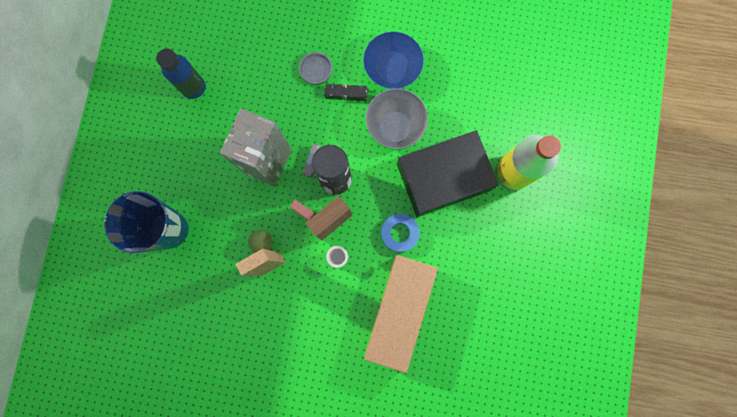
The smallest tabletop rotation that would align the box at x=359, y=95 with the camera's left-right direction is 3 deg.
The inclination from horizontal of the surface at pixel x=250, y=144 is 0 deg.
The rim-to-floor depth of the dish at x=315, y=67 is 1 cm.
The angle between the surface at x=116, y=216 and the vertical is 6 deg.
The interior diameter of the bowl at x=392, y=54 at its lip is 10 cm.
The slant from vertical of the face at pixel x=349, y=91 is 89 deg.
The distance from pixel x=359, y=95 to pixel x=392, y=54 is 10 cm.
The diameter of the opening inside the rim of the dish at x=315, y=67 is 5 cm.
